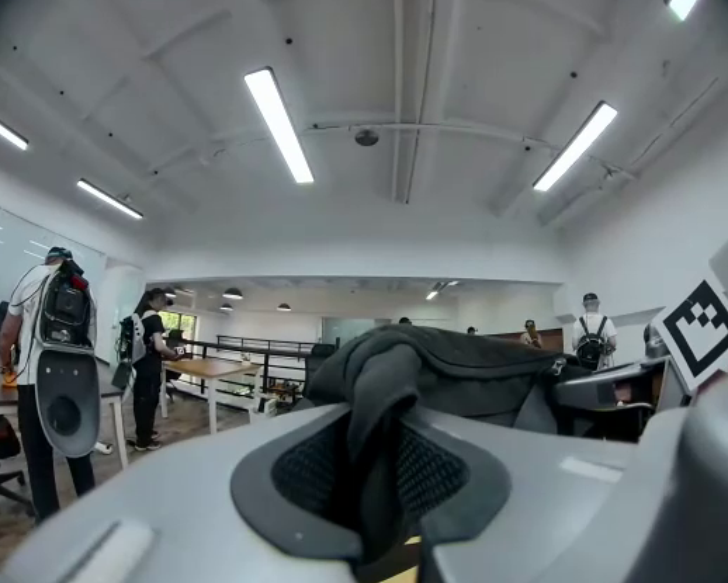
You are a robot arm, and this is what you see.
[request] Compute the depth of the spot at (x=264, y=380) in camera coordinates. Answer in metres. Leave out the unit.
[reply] 2.82
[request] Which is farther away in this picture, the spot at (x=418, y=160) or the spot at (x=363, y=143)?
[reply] spot at (x=418, y=160)
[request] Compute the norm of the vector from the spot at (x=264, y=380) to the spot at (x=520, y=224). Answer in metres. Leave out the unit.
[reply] 4.81
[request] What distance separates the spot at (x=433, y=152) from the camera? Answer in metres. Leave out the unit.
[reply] 2.28
